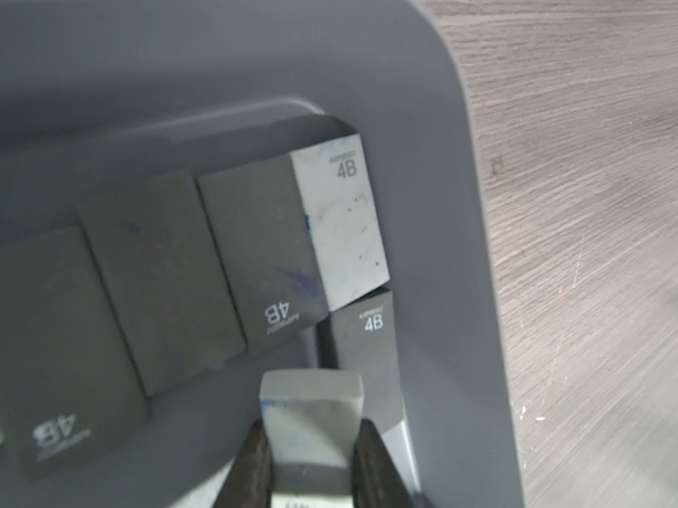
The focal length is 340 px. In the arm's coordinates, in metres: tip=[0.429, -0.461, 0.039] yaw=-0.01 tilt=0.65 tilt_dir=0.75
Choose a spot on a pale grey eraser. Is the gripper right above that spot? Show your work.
Pale grey eraser: pixel (310, 400)
Spot straight below the gripper: (306, 441)
Error right in the image: about -0.009 m
Error up in the image: about 0.020 m
Image right, in the arm's axes = (cos(yaw), sin(yaw)) = (cos(-0.01), sin(-0.01)) = (1.000, -0.010)
Image up, in the arm's axes = (-sin(yaw), cos(yaw)) = (0.010, 1.000)
Move = error right * image right + error up * image up = -0.009 * (1.000, -0.010) + 0.020 * (0.010, 1.000) = (-0.009, 0.020) m
Target = tip + move = (0.429, -0.461) + (-0.009, 0.020) = (0.420, -0.441) m
Length of the move = sqrt((-0.009)^2 + 0.020^2) = 0.022 m
Lined up (within 0.02 m)? 0.022 >= 0.02, so no
